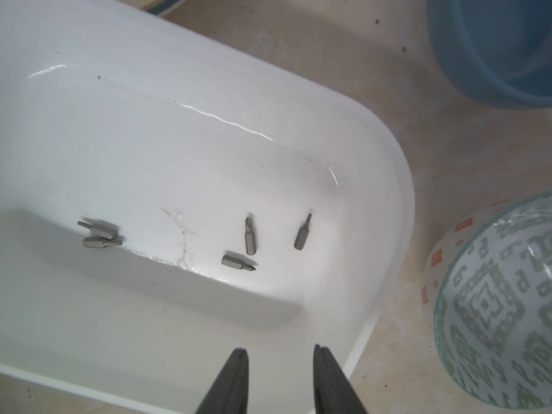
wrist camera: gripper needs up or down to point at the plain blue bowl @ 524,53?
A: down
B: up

B

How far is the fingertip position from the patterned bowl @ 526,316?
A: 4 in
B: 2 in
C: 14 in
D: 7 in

D

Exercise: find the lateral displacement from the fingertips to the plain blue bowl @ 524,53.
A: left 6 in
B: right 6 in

B

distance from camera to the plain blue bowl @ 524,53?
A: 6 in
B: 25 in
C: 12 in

A

